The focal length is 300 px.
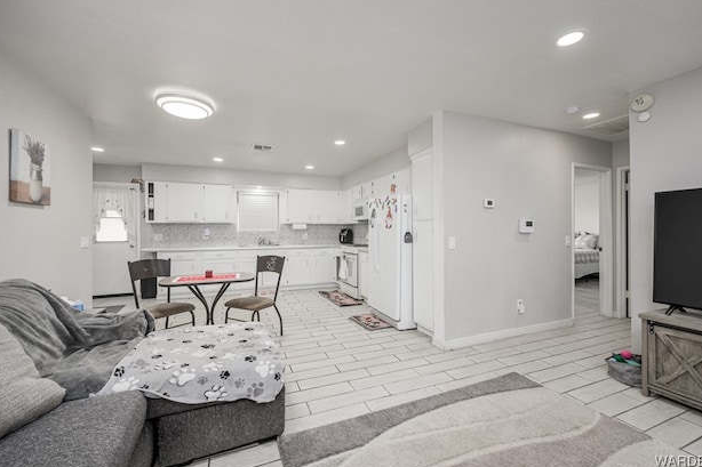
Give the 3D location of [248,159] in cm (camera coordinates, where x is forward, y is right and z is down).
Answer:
(550, -187, -136)

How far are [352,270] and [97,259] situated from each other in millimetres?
4931

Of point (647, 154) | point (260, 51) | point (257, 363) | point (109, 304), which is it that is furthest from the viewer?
point (109, 304)

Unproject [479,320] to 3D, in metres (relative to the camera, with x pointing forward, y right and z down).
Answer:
(3.47, 1.49, 1.00)

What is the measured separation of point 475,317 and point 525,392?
43.7 inches

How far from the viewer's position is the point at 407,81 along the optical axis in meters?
2.64

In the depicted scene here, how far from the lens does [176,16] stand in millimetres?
1830

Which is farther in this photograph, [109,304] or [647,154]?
[109,304]

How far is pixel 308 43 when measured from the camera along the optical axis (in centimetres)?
210

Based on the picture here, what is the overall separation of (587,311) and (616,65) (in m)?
3.83

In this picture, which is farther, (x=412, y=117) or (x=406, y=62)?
(x=412, y=117)

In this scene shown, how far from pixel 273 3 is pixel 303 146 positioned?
2.98m

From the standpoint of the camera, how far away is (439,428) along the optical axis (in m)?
1.94

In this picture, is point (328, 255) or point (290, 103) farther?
point (328, 255)

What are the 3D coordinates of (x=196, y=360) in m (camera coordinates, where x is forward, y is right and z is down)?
(1.84, -0.94, 0.77)

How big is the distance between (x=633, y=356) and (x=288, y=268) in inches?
217

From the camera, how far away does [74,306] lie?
8.12 feet

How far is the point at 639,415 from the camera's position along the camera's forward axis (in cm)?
211

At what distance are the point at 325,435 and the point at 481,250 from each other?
2542mm

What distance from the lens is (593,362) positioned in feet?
9.60

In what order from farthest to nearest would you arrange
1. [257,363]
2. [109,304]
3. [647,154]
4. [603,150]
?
[109,304], [603,150], [647,154], [257,363]

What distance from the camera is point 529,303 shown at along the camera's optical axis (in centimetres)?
374

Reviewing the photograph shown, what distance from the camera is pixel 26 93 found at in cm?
243
